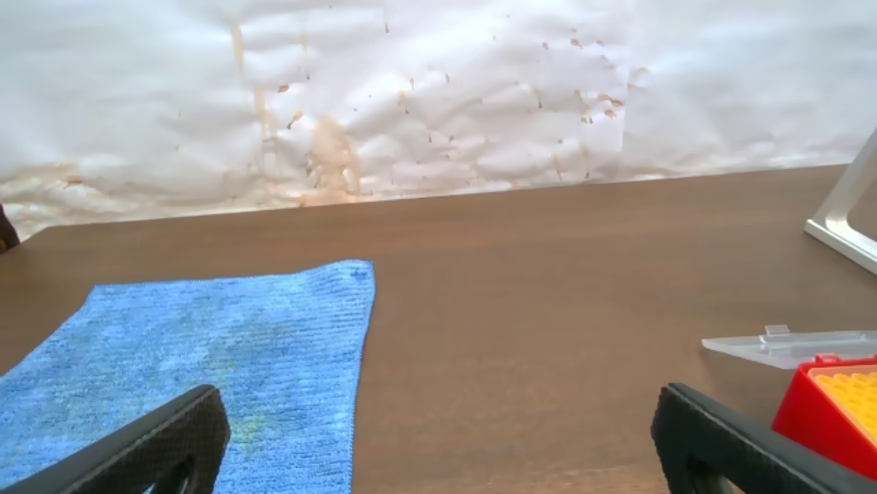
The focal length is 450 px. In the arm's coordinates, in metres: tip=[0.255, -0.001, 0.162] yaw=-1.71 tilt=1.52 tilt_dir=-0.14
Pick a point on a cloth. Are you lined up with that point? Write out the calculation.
Cloth: pixel (261, 336)
Spot straight below the gripper: below the image
Gap right in the image ≈ -0.168 m
Gap up in the image ≈ 0.216 m
Image right, in the arm's axes = (cos(yaw), sin(yaw)) = (cos(-1.71), sin(-1.71)) = (-0.139, -0.990)
Image up, in the arm's axes = (-sin(yaw), cos(yaw)) = (0.990, -0.139)
Move = gap right × image right + gap up × image up = -0.168 × (-0.139, -0.990) + 0.216 × (0.990, -0.139) = (0.237, 0.136) m
Goal = tip + move = (0.255, -0.001) + (0.237, 0.136) = (0.492, 0.135) m
Length of the move = √(0.237² + 0.136²) = 0.273 m
Lined up (within 0.02 m)? 0.273 ≥ 0.02, so no
